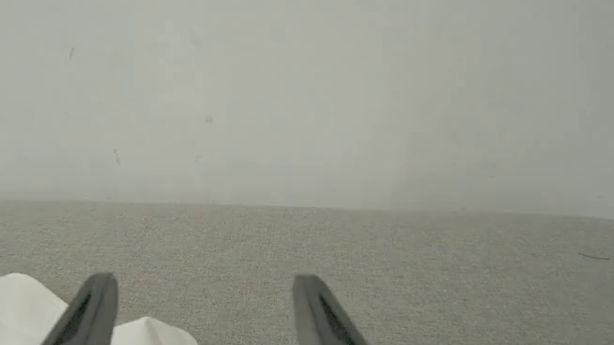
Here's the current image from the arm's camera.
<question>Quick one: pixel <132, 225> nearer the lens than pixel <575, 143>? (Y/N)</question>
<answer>Y</answer>
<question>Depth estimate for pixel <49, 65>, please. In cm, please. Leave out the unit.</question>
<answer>50.7</answer>
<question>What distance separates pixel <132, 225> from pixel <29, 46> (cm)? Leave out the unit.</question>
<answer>27.2</answer>
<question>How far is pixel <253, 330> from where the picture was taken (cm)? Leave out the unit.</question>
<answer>27.6</answer>
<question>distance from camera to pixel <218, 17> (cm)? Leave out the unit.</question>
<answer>48.5</answer>
